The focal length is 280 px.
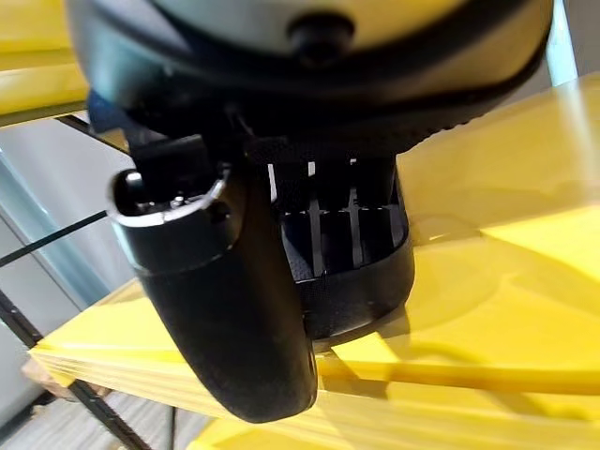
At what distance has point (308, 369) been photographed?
9.4cm

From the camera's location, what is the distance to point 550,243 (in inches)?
5.59

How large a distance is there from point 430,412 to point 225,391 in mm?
77

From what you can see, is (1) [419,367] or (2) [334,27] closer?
(2) [334,27]

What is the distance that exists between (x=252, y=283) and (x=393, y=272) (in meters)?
0.057

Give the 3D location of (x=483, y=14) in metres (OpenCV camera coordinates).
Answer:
(0.027, -0.032, 0.040)

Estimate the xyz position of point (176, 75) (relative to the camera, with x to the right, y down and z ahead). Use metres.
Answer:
(-0.021, -0.027, 0.048)

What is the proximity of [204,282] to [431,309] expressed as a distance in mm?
107

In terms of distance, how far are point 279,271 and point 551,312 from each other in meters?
0.113

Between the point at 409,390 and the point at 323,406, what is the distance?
0.037 metres

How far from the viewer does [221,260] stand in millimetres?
63

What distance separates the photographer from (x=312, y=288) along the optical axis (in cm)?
9.6

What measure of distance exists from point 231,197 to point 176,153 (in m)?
0.014

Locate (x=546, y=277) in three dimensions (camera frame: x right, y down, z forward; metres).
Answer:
(0.112, 0.020, 0.128)

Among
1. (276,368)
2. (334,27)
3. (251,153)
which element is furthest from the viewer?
(276,368)

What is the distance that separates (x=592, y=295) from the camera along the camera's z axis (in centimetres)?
11.1

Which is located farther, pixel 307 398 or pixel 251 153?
pixel 307 398

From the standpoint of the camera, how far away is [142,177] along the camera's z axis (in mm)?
60

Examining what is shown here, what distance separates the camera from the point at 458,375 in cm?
10.3

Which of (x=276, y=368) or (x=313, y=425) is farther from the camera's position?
(x=313, y=425)

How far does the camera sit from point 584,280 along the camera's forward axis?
119 mm

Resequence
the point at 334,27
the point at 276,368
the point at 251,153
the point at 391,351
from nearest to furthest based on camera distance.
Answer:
the point at 334,27 → the point at 251,153 → the point at 276,368 → the point at 391,351

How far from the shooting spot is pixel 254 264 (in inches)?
2.65
